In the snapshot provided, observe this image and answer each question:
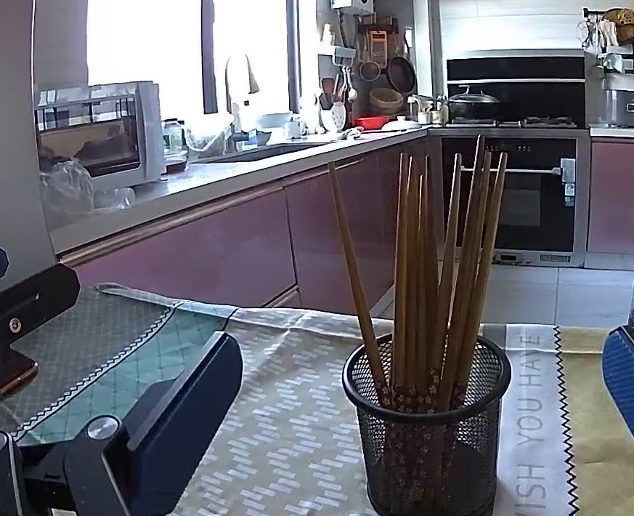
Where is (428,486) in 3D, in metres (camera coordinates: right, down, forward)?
(0.053, 0.124, 0.212)

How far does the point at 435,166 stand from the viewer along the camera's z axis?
2.40 metres

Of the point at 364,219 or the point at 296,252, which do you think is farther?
the point at 364,219

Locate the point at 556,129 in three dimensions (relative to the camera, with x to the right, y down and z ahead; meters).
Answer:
(1.214, -0.658, 1.982)

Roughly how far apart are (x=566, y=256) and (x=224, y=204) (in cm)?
193.4

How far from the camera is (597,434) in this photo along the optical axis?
0.835 feet

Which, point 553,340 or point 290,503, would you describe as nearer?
point 290,503

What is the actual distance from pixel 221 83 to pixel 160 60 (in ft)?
1.23

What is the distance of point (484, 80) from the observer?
244.5 cm

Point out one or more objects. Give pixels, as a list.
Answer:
- black mesh cup [426,443]

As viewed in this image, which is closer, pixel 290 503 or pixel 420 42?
pixel 290 503

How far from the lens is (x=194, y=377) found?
99mm

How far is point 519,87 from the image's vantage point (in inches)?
92.15

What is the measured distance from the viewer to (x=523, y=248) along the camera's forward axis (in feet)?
7.55

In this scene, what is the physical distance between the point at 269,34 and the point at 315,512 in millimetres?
2401

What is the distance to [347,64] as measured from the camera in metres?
2.50

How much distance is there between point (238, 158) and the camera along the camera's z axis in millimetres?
1644

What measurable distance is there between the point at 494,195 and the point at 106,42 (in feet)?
5.14
